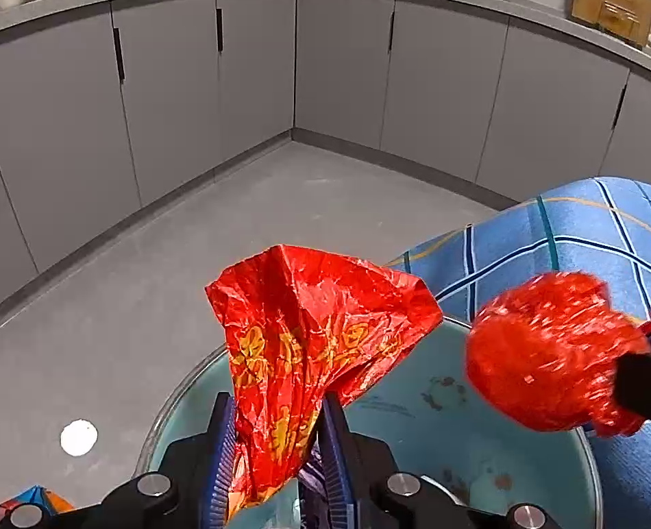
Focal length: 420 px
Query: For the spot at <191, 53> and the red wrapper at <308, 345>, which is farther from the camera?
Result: the spot at <191, 53>
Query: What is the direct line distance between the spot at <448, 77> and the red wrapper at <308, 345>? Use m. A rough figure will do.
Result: approximately 1.49 metres
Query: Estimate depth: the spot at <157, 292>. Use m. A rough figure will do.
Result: approximately 1.06 metres
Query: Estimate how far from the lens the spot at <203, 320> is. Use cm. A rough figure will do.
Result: approximately 101 centimetres
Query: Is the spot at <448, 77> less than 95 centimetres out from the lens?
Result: no
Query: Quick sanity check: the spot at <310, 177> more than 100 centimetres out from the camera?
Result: yes
